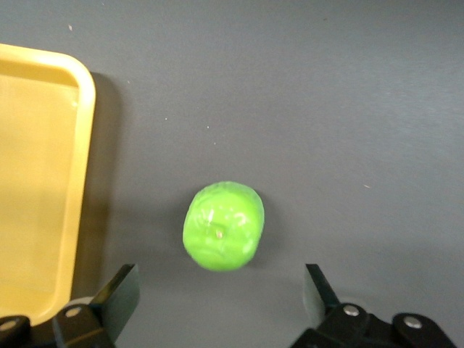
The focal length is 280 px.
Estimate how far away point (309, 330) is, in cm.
8.9
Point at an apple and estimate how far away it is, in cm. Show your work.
Pixel: (223, 226)
Endpoints: (186, 217), (261, 236)
Span in pixels = √((261 − 186)² + (236 − 217)²) = 77 px
Actual span ≈ 6.3 cm
Depth = focal length × actual span / span in pixels = 280 × 6.3 / 77 = 22.9 cm
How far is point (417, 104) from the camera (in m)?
0.265
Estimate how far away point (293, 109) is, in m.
0.272
